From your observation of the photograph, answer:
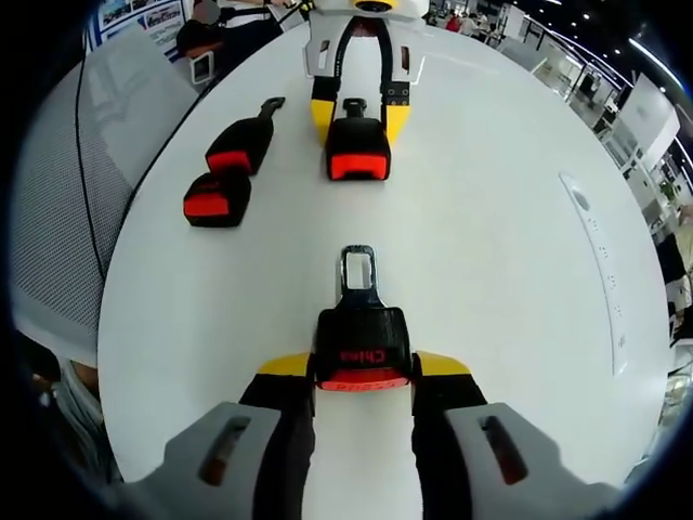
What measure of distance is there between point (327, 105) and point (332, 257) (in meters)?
0.130

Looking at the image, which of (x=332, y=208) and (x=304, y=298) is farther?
(x=332, y=208)

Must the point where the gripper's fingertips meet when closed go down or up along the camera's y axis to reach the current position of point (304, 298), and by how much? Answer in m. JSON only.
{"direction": "up", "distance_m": 0.037}

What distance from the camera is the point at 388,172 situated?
0.170 meters

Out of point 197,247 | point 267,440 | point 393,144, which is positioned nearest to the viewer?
point 267,440

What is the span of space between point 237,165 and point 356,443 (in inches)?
8.75

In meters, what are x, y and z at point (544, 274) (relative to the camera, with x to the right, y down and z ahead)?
(0.172, 0.014, 0.157)

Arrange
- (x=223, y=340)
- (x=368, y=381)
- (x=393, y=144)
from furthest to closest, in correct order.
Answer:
(x=393, y=144)
(x=223, y=340)
(x=368, y=381)

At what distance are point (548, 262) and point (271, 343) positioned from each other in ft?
0.800

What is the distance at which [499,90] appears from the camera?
342 millimetres

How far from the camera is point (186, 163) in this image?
0.647 ft

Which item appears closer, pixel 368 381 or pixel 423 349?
pixel 368 381

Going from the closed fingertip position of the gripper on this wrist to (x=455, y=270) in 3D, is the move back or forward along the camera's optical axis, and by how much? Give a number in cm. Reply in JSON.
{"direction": "forward", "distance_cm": 2.9}

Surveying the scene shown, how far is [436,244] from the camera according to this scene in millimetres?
163

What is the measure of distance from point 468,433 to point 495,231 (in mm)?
172

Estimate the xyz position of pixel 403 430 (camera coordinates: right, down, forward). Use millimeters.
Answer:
(29, 104, 108)

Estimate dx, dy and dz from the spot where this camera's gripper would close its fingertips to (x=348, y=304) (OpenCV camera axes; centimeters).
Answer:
(-0.8, -3.5, 0.5)

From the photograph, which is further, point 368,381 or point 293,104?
point 293,104

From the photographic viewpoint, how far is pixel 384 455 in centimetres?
10.0

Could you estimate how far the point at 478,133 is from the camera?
0.786 feet

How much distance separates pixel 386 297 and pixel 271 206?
11.2cm

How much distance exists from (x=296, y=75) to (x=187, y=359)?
43.4 cm

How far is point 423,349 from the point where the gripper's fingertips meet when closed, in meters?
0.040

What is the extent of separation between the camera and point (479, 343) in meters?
0.132

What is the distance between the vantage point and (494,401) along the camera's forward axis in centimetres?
11.4

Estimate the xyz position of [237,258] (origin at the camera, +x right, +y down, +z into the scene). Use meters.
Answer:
(-0.084, 0.000, 0.151)

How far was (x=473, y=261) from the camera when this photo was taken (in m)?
0.158
